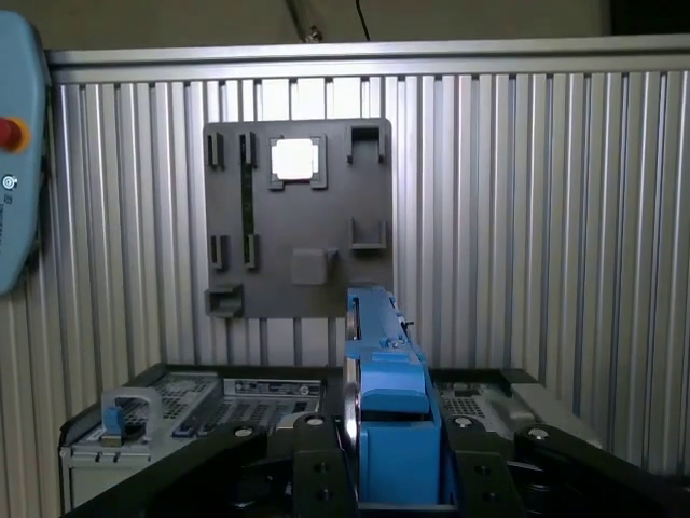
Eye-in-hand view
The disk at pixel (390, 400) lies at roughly 11.7 centimetres from the camera.
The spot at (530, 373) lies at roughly 47.6 centimetres from the camera.
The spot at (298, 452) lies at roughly 9.8 centimetres from the camera.
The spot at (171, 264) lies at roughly 48.1 centimetres from the camera.
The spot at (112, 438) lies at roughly 32.7 centimetres from the camera.
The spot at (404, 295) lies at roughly 47.4 centimetres from the camera.
